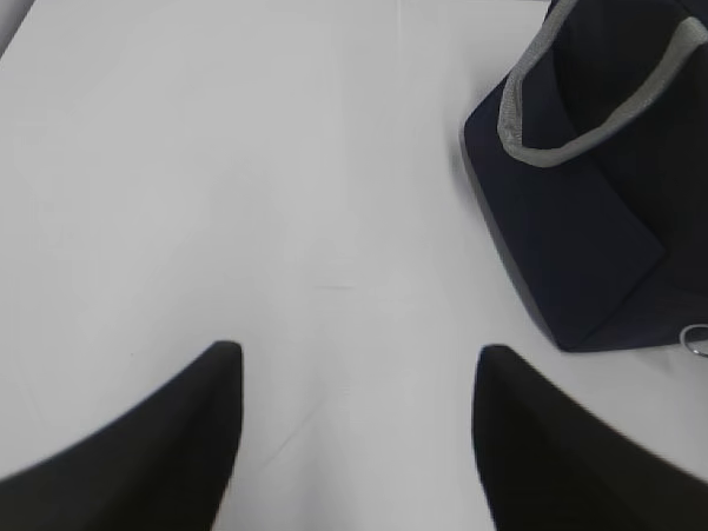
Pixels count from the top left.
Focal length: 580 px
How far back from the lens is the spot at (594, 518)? 2.7in
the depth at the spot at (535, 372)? 4.1in
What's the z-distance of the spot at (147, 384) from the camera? 12.4in
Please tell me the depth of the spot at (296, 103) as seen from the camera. 18.1in
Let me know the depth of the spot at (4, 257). 14.0in
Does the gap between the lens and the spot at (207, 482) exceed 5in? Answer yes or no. No
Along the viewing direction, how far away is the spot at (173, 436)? 3.1in
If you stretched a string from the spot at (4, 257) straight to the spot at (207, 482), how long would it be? 12.7in
